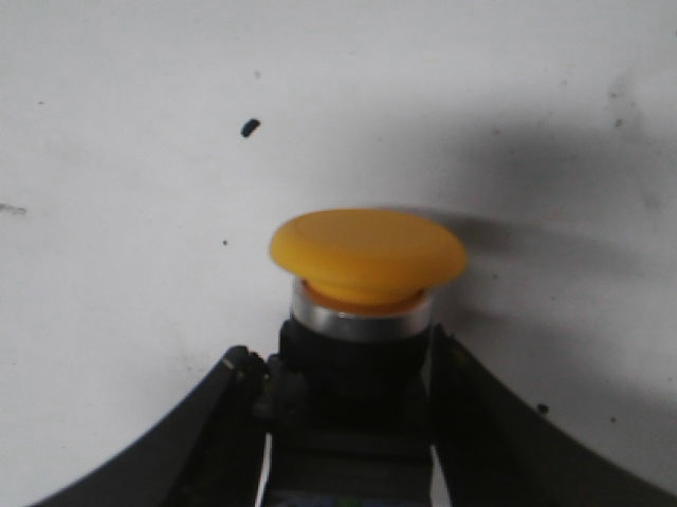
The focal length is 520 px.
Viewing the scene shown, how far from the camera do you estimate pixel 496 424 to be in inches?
3.09

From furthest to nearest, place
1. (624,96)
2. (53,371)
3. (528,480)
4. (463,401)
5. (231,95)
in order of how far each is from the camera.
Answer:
(53,371), (231,95), (624,96), (463,401), (528,480)

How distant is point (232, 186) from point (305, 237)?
0.054 metres

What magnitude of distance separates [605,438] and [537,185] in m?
0.066

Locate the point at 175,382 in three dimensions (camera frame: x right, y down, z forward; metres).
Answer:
(-0.049, 0.043, 0.159)

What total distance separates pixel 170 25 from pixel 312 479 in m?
0.123

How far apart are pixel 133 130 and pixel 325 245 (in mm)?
86

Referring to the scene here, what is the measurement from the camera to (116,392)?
0.164 meters

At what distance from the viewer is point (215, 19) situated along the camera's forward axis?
0.470ft

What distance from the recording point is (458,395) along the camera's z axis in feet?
0.303

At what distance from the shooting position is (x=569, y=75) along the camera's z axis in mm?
125

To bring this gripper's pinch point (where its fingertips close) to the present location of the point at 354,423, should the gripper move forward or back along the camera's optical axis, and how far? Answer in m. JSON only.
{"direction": "back", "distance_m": 0.022}

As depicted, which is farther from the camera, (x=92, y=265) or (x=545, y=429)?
(x=92, y=265)

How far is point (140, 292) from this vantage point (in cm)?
15.8

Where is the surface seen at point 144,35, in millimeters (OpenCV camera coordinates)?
(-54, -58, 149)

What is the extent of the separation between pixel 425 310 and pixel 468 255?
0.042m

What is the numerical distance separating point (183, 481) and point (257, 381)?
2.9 cm

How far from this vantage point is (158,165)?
15.2 cm

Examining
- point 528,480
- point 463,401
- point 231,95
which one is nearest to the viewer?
point 528,480

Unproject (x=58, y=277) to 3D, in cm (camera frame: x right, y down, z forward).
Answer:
(-8.7, 1.1, 16.4)

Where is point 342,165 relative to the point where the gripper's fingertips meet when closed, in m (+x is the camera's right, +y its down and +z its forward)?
(-0.001, -0.052, 0.023)

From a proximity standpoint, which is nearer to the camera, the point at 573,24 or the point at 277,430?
the point at 277,430

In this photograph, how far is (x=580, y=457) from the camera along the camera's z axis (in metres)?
0.071

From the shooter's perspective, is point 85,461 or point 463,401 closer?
point 463,401

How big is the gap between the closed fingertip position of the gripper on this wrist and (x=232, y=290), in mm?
51

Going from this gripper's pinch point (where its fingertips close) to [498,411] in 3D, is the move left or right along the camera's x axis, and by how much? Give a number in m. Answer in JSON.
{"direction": "right", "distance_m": 0.022}

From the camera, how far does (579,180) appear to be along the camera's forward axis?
12.7 centimetres
